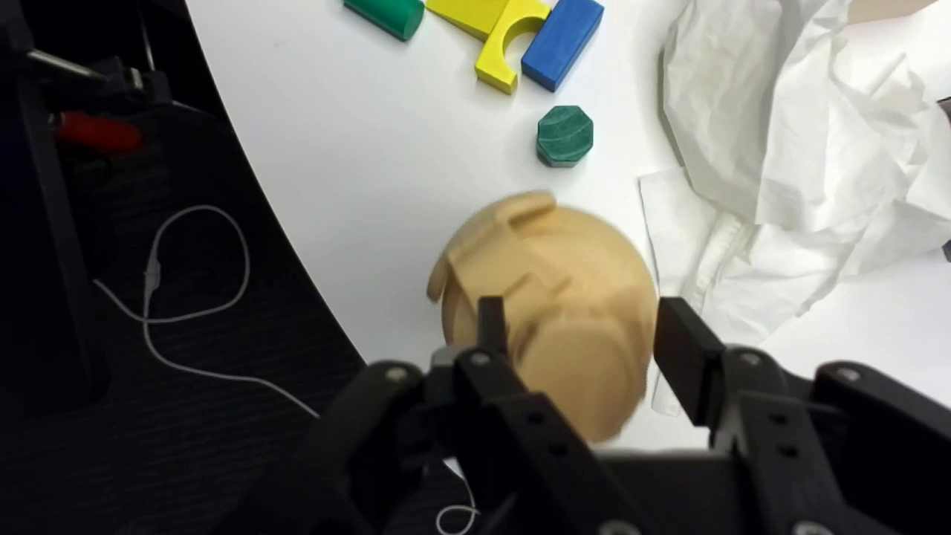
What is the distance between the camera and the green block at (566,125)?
Relative to the camera, the green block at (566,125) sits at a depth of 384mm.

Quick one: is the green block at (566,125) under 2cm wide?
No.

